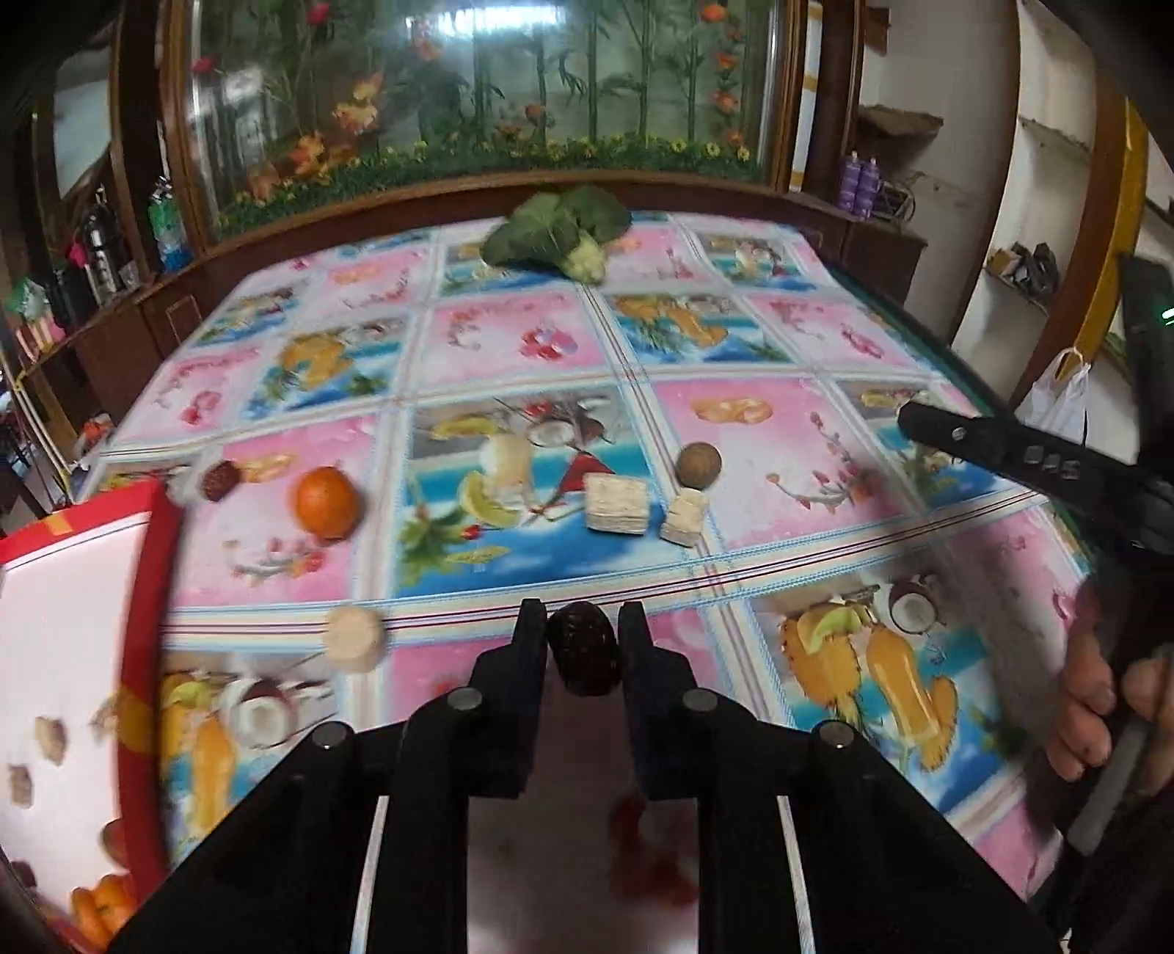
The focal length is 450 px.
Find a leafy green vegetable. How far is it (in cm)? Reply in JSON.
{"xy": [560, 231], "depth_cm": 36.1}
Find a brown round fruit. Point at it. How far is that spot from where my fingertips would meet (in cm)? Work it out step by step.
Where the fingertips would meet: pixel (581, 614), depth: about 13.1 cm
Brown round fruit: pixel (698, 464), depth: about 20.7 cm
Forward = object depth - fingertip depth = 20.7 - 13.1 = 7.6 cm
Right of the fingertips: about 5.4 cm
Down from the fingertips: about -5.0 cm
Distance = sqrt(forward^2 + right^2 + down^2) = sqrt(7.6^2 + 5.4^2 + (-5.0)^2) = 10.6 cm
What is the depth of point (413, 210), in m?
0.974
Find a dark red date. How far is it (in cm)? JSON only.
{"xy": [585, 649], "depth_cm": 10.9}
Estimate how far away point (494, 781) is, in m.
0.065
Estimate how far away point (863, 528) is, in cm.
20.5
